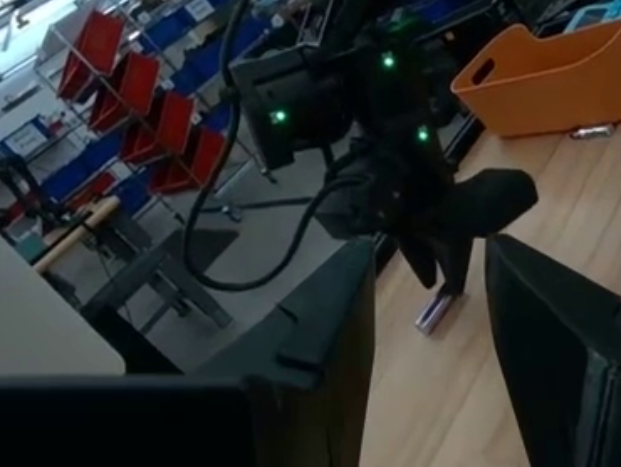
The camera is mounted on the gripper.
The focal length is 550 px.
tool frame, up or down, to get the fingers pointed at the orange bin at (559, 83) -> down
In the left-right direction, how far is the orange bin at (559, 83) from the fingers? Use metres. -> 0.161 m right
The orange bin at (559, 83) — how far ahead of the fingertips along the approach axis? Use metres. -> 0.409 m
